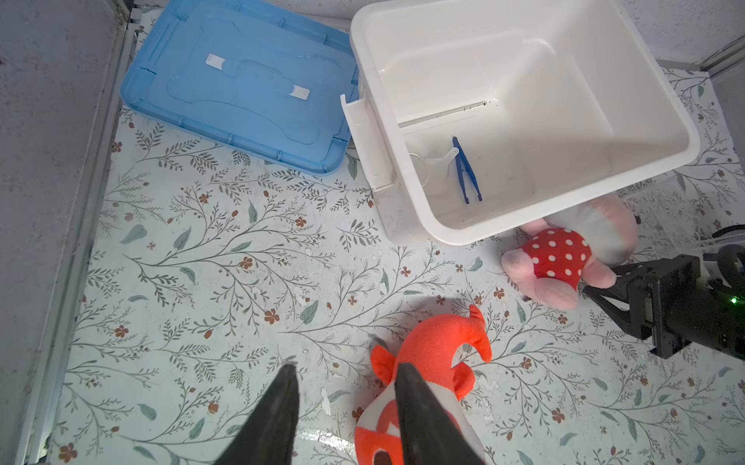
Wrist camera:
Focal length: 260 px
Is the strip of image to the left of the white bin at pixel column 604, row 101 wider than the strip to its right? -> yes
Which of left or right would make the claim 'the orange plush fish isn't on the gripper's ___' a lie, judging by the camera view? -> right
